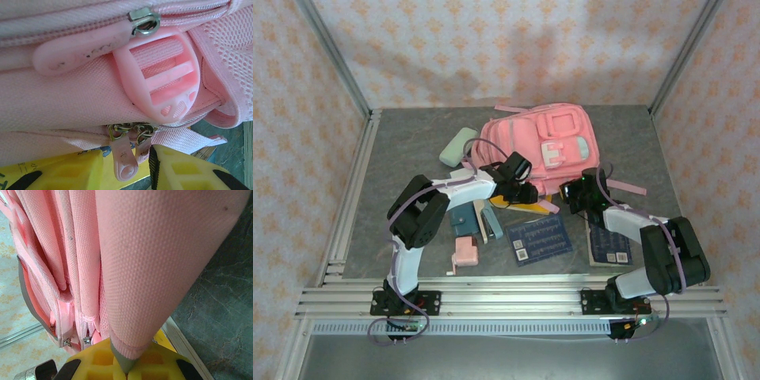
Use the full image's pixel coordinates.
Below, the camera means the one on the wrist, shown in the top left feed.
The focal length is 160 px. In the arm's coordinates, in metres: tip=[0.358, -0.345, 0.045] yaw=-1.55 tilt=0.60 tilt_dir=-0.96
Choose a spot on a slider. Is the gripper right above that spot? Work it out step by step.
Slider: pixel (144, 20)
Where the gripper would land: (126, 152)
Offset right in the picture ≈ -0.007 m (measured in the arm's xy plane; from this camera angle, the point appears right of the landing spot)
Offset up in the picture ≈ 0.066 m
Picture right, in the arm's axes = (cos(yaw), sin(yaw)) = (cos(-1.55), sin(-1.55)) = (0.021, -1.000)
Picture up, in the arm's axes = (-sin(yaw), cos(yaw)) = (1.000, 0.021)
Move = offset right · picture right + offset up · picture up = -0.007 · (0.021, -1.000) + 0.066 · (1.000, 0.021) = (0.066, 0.008) m
New position = tip + move = (0.358, -0.345) + (0.066, 0.008) = (0.424, -0.337) m
Length of the move = √(0.066² + 0.008²) = 0.066 m
Lined up (within 0.02 m)? 0.066 ≥ 0.02, so no
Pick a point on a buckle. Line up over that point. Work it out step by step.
Buckle: pixel (162, 75)
Where the gripper would land: (126, 152)
Offset right in the picture ≈ 0.004 m
Offset up in the picture ≈ 0.046 m
Picture right, in the arm's axes = (cos(yaw), sin(yaw)) = (cos(-1.55), sin(-1.55)) = (0.021, -1.000)
Picture up, in the arm's axes = (-sin(yaw), cos(yaw)) = (1.000, 0.021)
Move = offset right · picture right + offset up · picture up = 0.004 · (0.021, -1.000) + 0.046 · (1.000, 0.021) = (0.046, -0.003) m
New position = tip + move = (0.358, -0.345) + (0.046, -0.003) = (0.404, -0.348) m
Length of the move = √(0.046² + (-0.003)²) = 0.046 m
Lined up to begin with (within 0.02 m)? 0.046 ≥ 0.02, so no
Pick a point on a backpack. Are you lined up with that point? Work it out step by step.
Backpack: pixel (59, 107)
Where the gripper would land: (126, 152)
Offset right in the picture ≈ -0.036 m
Offset up in the picture ≈ 0.035 m
Picture right, in the arm's axes = (cos(yaw), sin(yaw)) = (cos(-1.55), sin(-1.55)) = (0.021, -1.000)
Picture up, in the arm's axes = (-sin(yaw), cos(yaw)) = (1.000, 0.021)
Move = offset right · picture right + offset up · picture up = -0.036 · (0.021, -1.000) + 0.035 · (1.000, 0.021) = (0.034, 0.037) m
New position = tip + move = (0.358, -0.345) + (0.034, 0.037) = (0.392, -0.308) m
Length of the move = √(0.034² + 0.037²) = 0.050 m
Lined up (within 0.02 m)? 0.050 ≥ 0.02, so no
